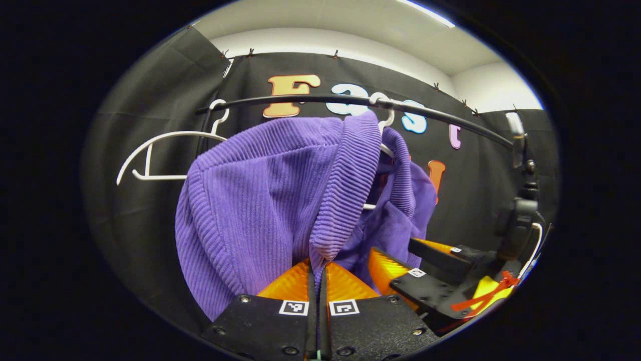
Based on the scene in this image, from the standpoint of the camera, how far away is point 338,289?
0.085 metres

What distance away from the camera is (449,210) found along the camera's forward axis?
0.715 m

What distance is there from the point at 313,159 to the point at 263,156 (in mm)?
44

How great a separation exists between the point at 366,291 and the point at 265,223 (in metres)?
0.097

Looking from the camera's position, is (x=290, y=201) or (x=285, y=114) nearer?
(x=290, y=201)

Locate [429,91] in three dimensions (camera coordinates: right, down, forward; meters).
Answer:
(0.717, -0.685, 0.687)

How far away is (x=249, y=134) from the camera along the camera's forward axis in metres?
0.122

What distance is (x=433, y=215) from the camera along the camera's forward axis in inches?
28.97

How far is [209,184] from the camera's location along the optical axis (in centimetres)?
10.4

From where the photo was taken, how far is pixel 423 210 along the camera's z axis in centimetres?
22.3

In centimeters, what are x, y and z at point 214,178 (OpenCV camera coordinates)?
(-8.4, -0.4, 10.8)

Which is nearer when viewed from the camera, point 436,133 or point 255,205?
point 255,205

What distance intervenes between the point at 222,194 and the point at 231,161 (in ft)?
0.103

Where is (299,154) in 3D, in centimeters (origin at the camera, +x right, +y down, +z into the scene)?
(-1.8, -2.8, 13.6)

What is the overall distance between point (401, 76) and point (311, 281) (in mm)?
1162

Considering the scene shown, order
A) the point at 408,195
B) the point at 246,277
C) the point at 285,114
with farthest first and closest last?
the point at 285,114
the point at 408,195
the point at 246,277

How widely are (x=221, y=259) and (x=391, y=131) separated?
0.267m

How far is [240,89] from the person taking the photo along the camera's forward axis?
2.175ft

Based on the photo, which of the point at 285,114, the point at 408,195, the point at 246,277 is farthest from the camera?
the point at 285,114

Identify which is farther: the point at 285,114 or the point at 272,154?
the point at 285,114

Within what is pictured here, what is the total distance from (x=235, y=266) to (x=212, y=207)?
5.6 cm

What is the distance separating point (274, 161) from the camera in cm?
13.3

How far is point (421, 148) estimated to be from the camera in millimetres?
719
